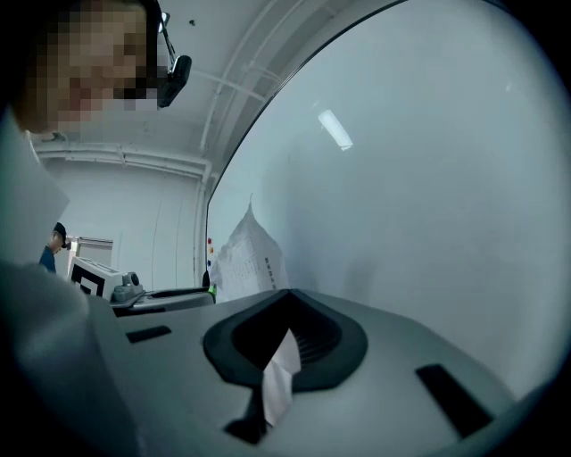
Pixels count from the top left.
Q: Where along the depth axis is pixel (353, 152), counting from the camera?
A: The depth is 4.4 inches.
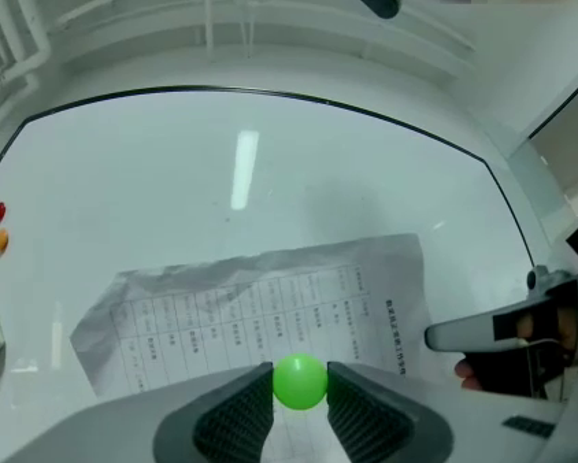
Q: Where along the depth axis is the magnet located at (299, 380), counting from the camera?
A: The depth is 3.5 inches.
